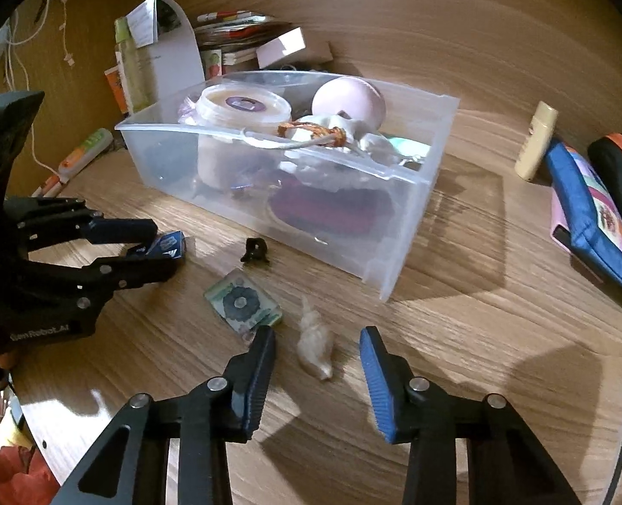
Input: Of the green square packet at (242, 304) and the black clip at (255, 250), which is a longer way from the camera? Reply in plain English.
Output: Of the green square packet at (242, 304) and the black clip at (255, 250), the one with the larger depth is the black clip.
Input: Is distance camera to the pale spiral shell at (316, 344) smaller than 5 cm?
Output: no
Input: At what distance from the camera does the box at (167, 245) appear? Reply in plain English.
Output: From where the picture was taken, the box at (167, 245) is about 16 cm away.
